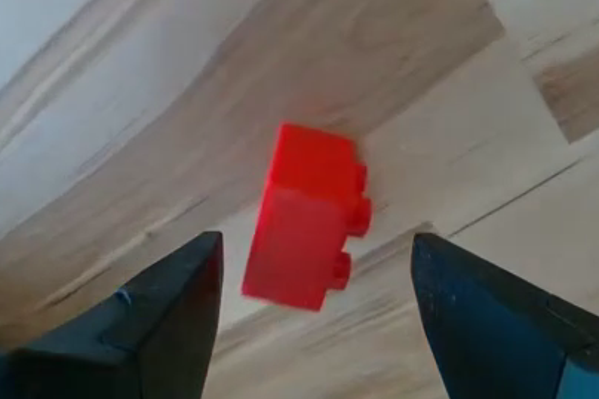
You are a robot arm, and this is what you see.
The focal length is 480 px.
**Question:** How much space is there between your fingertips and the small red block located at (306,217) in metres?
**Answer:** About 0.013 m

